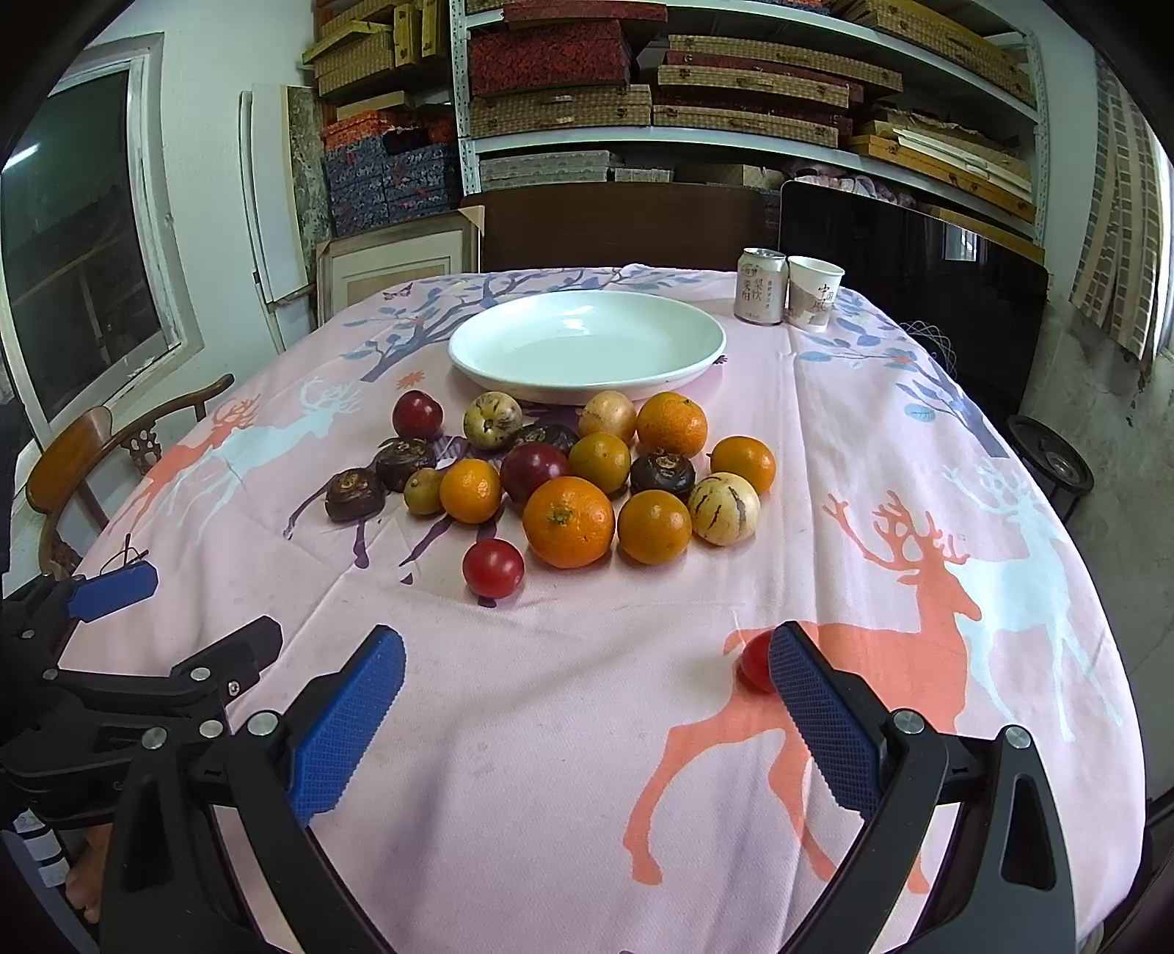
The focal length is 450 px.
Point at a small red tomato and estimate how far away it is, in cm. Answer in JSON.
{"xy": [491, 568], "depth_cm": 20.8}
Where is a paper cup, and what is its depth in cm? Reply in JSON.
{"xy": [813, 286], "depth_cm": 44.2}
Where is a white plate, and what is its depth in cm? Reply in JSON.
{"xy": [556, 346], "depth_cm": 43.9}
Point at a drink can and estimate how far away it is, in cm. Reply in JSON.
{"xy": [760, 296], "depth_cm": 47.6}
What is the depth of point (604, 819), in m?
0.14
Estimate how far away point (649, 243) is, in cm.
112.5
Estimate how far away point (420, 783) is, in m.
0.14
